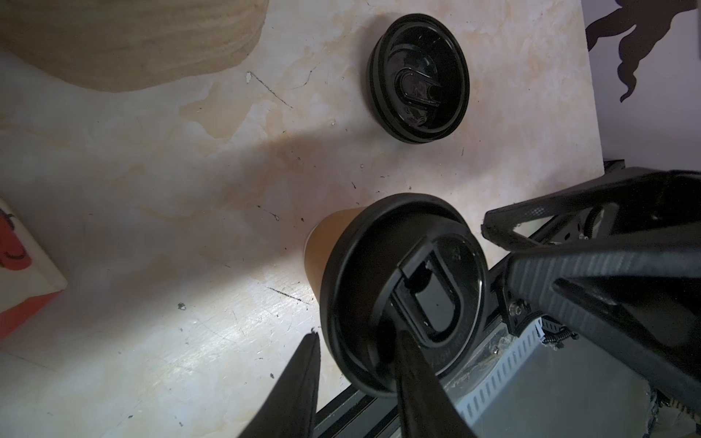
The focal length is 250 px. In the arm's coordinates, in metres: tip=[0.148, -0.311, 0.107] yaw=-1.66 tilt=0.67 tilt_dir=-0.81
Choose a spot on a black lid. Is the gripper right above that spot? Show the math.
Black lid: at (417, 79)
Spot straight below the gripper: (353, 348)
Offset right in the picture ≈ 0.101 m
Offset up in the picture ≈ 0.157 m
Picture right, in the arm's axes = (cos(yaw), sin(yaw)) = (cos(-1.66), sin(-1.66)) = (-0.089, -0.996)
Picture up, in the arm's axes = (-sin(yaw), cos(yaw)) = (0.996, -0.089)
Move = offset right × picture right + offset up × picture up = 0.101 × (-0.089, -0.996) + 0.157 × (0.996, -0.089) = (0.147, -0.115) m
Target = tip + move = (0.148, -0.311) + (0.147, -0.115) = (0.295, -0.426) m
Distance to move = √(0.147² + (-0.115)²) = 0.187 m
Lined up (within 0.02 m)? 0.187 ≥ 0.02, so no
